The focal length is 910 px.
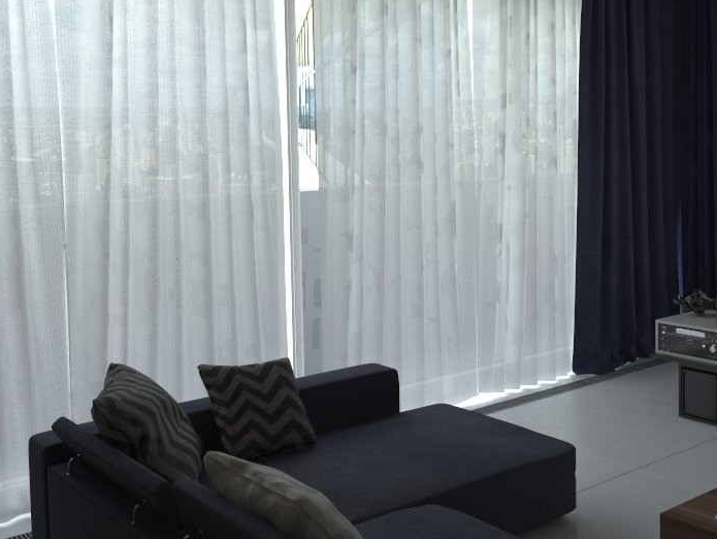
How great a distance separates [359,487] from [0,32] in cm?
225

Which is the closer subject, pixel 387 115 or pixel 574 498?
pixel 574 498

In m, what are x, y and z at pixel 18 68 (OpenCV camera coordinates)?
(-1.39, -0.82, 3.68)

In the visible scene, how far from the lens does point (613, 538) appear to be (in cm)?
360

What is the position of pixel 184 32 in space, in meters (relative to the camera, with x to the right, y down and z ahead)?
(-0.81, -1.09, 4.13)

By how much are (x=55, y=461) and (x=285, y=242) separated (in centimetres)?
177

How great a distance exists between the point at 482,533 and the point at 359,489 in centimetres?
49

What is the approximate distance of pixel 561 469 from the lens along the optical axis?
3.69m

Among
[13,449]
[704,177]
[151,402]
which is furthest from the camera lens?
[704,177]

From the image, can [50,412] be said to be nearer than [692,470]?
Yes

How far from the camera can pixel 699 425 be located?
4.91 metres

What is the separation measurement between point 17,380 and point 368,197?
1973 millimetres

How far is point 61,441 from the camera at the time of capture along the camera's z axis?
3295 millimetres

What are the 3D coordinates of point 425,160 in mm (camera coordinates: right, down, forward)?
(374, -608, 5052)

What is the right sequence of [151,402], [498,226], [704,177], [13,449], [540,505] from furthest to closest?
[704,177] > [498,226] > [13,449] > [540,505] > [151,402]

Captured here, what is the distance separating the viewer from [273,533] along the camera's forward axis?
7.36ft

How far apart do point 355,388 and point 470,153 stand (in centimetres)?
177

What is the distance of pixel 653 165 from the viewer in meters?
6.28

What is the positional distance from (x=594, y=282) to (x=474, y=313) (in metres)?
1.07

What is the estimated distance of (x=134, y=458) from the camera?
9.77 feet

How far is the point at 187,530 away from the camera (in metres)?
2.62

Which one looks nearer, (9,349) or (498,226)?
(9,349)

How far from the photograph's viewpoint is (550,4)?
548 cm
